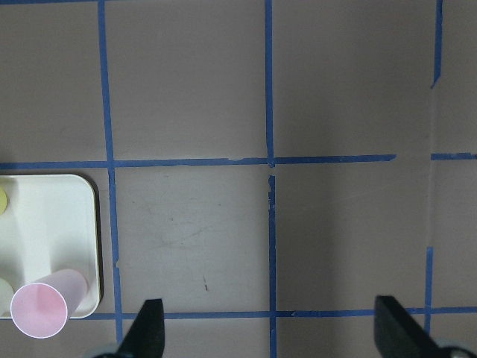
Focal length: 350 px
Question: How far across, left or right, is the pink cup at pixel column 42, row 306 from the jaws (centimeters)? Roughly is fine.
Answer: Left by 28 cm.

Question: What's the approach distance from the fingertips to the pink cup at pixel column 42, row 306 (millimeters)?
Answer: About 292 mm.

